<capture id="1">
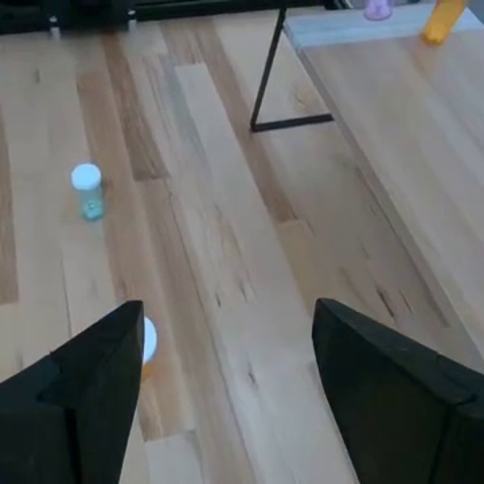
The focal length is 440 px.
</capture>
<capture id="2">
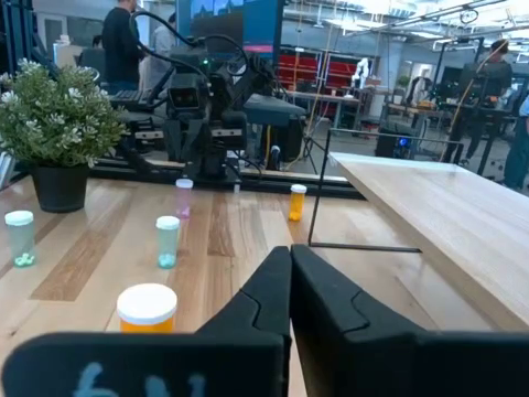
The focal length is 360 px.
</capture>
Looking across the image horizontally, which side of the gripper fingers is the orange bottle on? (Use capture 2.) left
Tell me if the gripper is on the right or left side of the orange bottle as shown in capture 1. left
